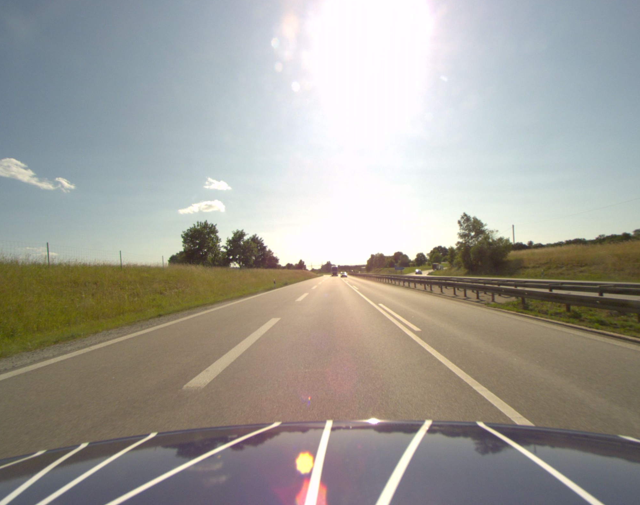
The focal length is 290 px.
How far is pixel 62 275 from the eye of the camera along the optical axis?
14898 millimetres

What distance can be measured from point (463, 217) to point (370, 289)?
132 feet

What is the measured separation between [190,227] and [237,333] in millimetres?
35551

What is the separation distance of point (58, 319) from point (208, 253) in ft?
95.4

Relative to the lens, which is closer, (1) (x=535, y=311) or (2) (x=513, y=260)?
(1) (x=535, y=311)

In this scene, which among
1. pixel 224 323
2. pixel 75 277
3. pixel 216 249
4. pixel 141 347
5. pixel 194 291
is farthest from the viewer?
pixel 216 249

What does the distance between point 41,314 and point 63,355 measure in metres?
5.72

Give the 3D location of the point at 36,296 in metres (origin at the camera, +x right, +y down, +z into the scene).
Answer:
(-11.32, 1.78, 12.00)

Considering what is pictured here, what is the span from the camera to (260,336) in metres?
7.69

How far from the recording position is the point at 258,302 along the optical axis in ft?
54.4

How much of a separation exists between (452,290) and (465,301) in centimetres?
242

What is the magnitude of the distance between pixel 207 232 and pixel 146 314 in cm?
2705

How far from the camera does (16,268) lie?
44.7 feet

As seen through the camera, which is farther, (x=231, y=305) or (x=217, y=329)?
(x=231, y=305)

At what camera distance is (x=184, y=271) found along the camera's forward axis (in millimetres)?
26578

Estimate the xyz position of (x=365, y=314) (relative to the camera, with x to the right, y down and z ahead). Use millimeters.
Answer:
(1723, 2376, 10858)

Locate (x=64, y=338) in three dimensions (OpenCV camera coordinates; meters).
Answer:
(-7.28, 2.48, 8.45)

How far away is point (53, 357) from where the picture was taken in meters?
6.51

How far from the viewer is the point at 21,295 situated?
1142cm

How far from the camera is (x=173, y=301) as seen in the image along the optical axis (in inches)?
724

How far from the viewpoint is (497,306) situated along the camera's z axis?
11.7m

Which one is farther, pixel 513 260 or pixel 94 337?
pixel 513 260

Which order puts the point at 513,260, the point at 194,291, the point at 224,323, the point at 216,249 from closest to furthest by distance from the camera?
the point at 224,323, the point at 194,291, the point at 216,249, the point at 513,260
